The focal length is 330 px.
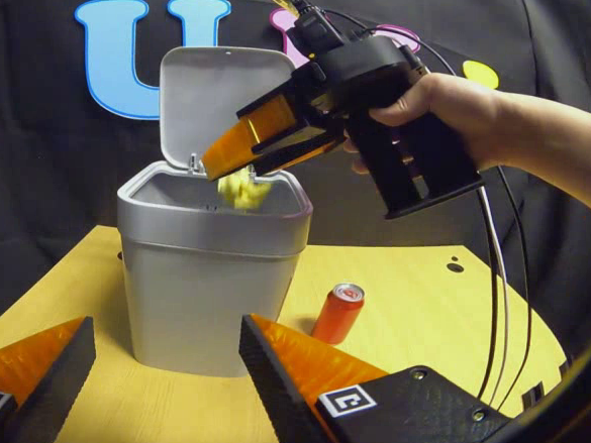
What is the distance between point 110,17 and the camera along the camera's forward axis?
0.46 meters

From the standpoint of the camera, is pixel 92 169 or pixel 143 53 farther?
pixel 92 169

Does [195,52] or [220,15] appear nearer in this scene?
[195,52]

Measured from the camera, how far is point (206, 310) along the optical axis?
0.35 m

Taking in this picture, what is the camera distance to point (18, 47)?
0.42 meters

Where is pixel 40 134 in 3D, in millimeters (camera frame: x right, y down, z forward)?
(-577, -229, 550)

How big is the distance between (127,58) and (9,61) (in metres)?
0.31

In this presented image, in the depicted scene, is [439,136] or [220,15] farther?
[220,15]

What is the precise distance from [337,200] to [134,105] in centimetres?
54.1

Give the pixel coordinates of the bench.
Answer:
[167, 438]

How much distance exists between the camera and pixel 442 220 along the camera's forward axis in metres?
0.93

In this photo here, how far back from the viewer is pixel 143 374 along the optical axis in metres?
0.38

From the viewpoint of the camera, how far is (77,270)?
53.8 cm

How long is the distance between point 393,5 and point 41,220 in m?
1.11

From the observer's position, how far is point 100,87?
526 millimetres

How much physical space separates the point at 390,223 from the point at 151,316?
70.7 centimetres

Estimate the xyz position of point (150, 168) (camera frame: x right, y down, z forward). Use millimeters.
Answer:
(-200, -85, 410)

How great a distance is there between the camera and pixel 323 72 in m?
0.18
